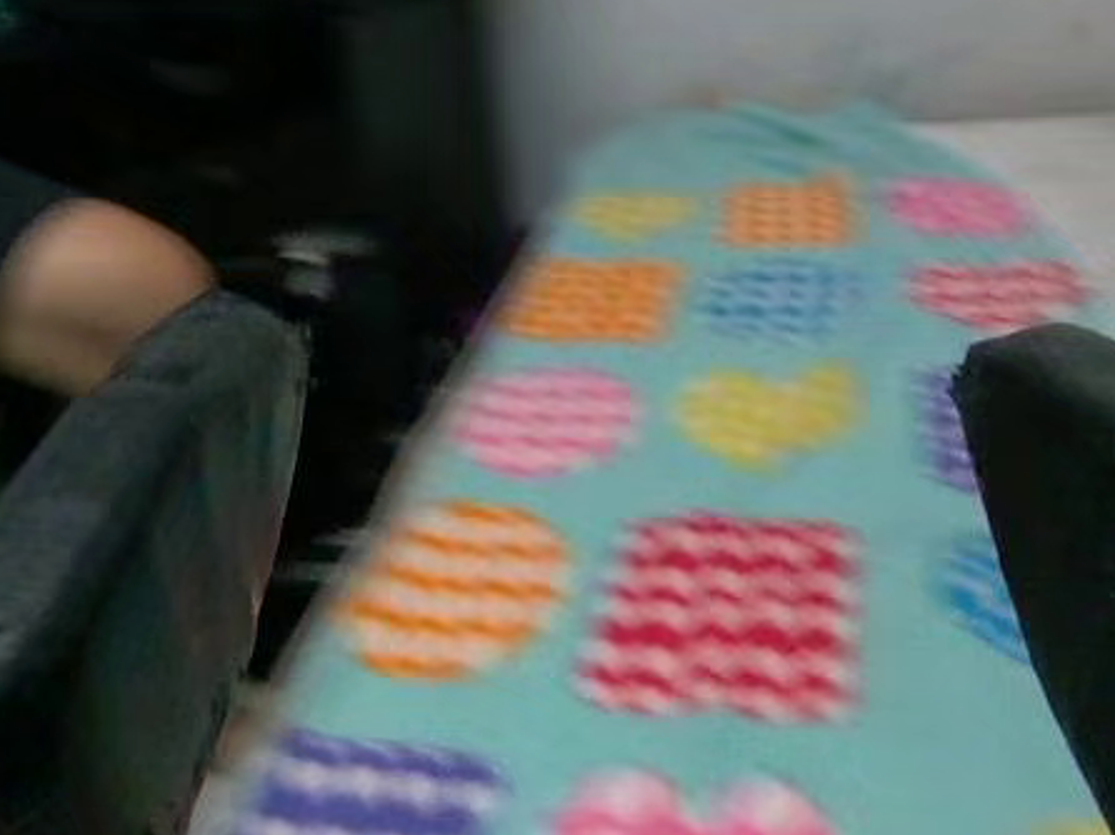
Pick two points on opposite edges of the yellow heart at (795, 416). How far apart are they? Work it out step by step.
Physical size ~ 11.6 cm
Edges: (681, 424), (858, 412)
Apparent size = sqrt((858 - 681)**2 + (424 - 412)**2) = 177 px
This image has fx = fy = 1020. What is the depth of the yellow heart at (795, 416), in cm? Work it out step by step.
Depth = focal length * physical size / apparent size = 1020 * 11.6 / 177 = 66.8 cm
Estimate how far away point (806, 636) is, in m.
0.504
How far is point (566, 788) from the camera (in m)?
0.445
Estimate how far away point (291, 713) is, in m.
0.500
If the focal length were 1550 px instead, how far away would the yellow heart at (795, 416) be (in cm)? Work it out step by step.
Depth = focal length * physical size / apparent size = 1550 * 11.6 / 177 = 101.6 cm
